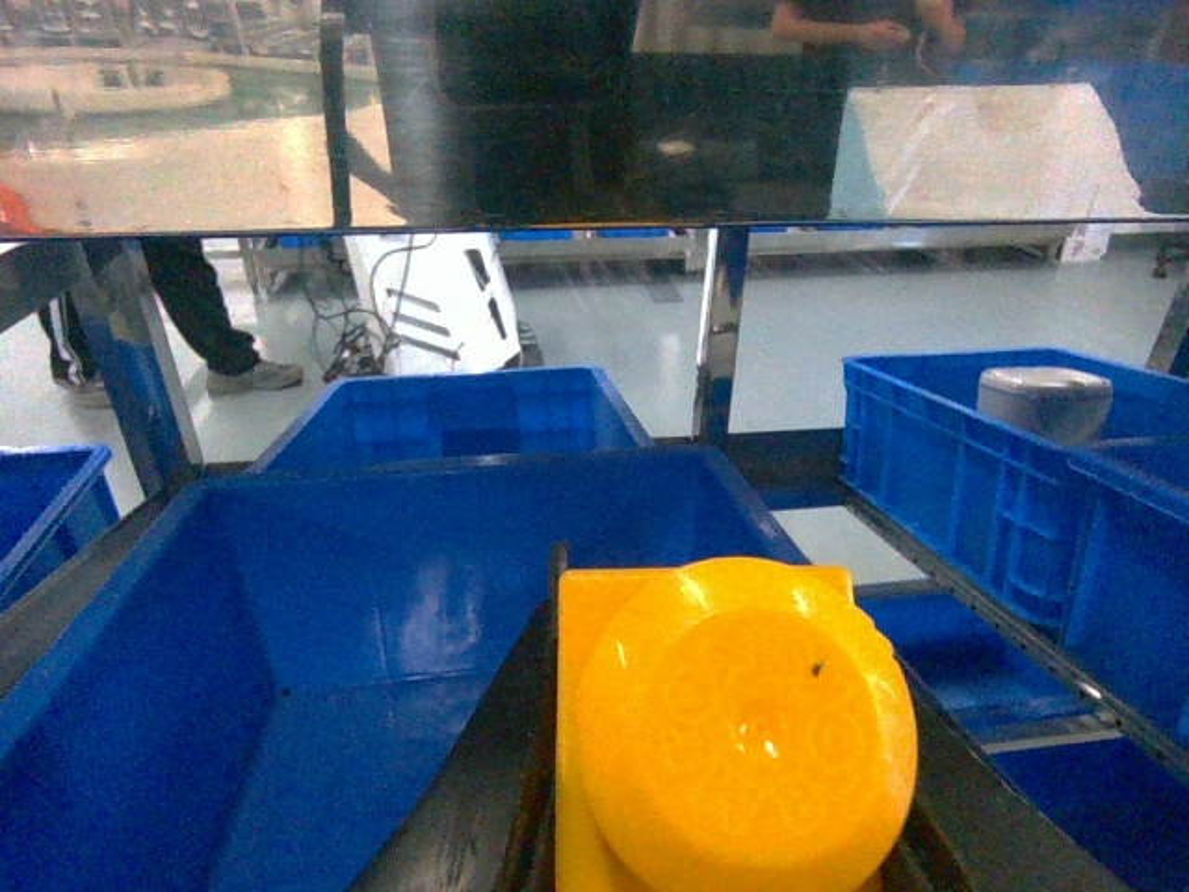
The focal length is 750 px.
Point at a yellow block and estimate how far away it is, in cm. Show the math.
Location: (732, 734)
Opposite edges: (556, 723), (914, 723)
Size in the image = 914 - 556 = 358 px
True size ~ 3.1 cm
Depth = focal length * true size / size in the image = 750 * 3.1 / 358 = 6.5 cm
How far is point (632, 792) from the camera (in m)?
0.06
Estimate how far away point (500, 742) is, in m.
0.07
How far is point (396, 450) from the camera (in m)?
0.97
